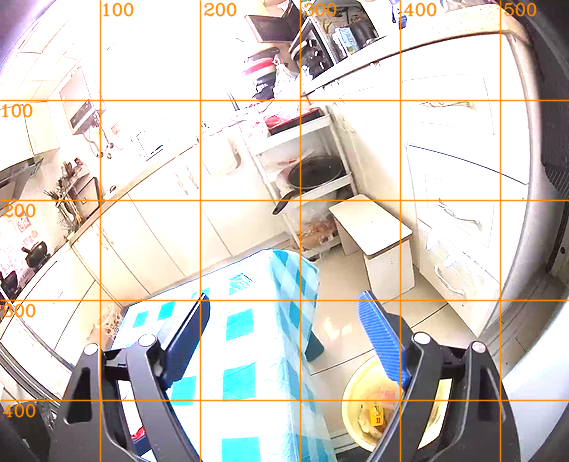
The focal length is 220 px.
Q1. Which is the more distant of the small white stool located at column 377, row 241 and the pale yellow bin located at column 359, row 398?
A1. the small white stool

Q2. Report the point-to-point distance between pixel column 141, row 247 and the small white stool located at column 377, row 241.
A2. 131.7 cm

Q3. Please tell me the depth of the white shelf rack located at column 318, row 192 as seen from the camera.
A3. 92.6 cm

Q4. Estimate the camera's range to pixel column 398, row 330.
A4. 7.7 cm

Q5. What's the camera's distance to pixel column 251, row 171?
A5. 108.1 cm

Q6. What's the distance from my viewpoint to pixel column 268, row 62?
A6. 98.6 cm

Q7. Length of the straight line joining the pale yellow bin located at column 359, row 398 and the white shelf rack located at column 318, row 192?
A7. 78.7 cm

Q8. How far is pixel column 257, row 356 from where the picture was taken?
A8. 28.1 cm

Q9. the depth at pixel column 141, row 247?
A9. 117.7 cm

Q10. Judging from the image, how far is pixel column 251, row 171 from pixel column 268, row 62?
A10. 70.8 cm

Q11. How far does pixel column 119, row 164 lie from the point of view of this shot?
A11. 135.1 cm

